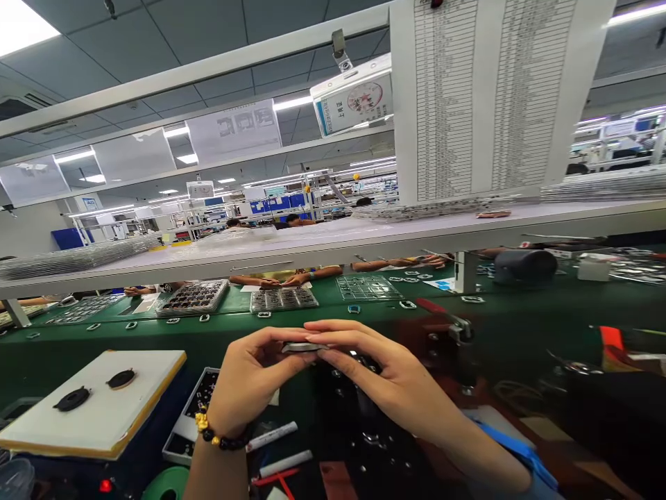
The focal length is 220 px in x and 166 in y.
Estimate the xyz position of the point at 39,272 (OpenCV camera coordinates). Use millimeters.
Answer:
(-688, 75, 299)

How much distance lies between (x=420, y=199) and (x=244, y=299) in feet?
2.964

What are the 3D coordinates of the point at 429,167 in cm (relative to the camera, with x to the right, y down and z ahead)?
(11.4, -14.5, 35.8)

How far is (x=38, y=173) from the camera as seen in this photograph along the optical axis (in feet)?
1.536

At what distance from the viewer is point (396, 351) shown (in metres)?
0.238

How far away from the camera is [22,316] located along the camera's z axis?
0.600m

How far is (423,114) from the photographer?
33.1 centimetres

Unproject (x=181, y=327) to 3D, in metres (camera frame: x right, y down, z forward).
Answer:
(-0.562, 0.406, 0.695)

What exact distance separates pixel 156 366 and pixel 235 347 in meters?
0.326

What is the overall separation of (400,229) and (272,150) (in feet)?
1.881

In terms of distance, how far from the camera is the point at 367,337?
240 millimetres

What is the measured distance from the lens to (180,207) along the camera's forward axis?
9.542 ft

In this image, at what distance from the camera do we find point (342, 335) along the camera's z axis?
23.5cm

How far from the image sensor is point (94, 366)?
1.004 feet

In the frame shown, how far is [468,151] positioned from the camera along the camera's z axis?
0.365 metres
